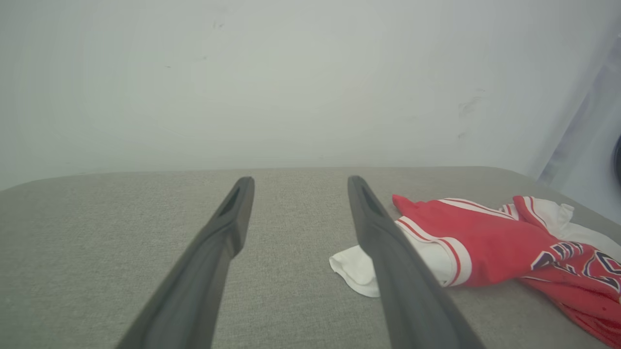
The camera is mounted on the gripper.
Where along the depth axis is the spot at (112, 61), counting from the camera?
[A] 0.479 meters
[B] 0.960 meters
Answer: [A]
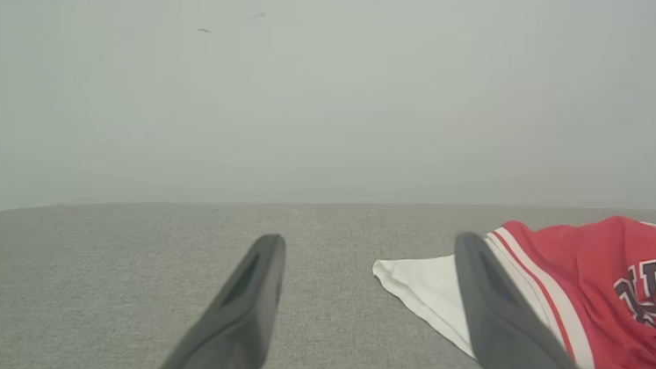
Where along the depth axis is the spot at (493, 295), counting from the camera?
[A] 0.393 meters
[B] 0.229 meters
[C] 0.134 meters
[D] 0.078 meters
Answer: [D]
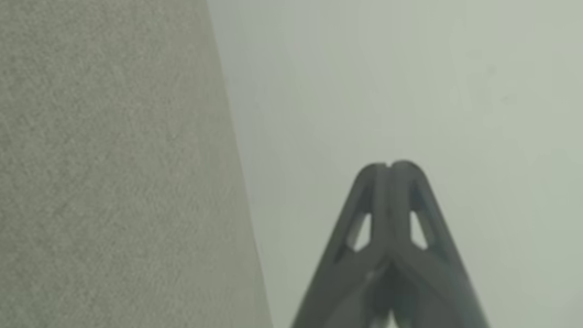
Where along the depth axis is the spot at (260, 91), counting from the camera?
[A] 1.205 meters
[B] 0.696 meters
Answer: [B]
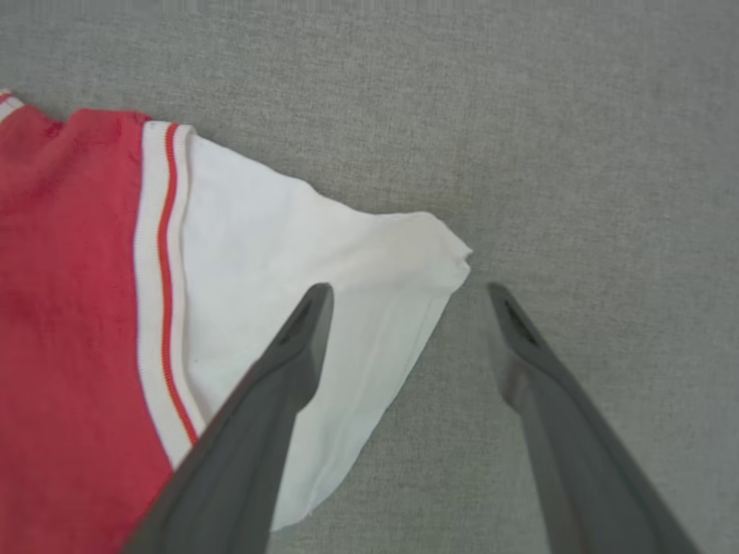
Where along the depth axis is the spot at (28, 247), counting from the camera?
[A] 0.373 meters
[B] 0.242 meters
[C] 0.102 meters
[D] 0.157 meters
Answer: [D]
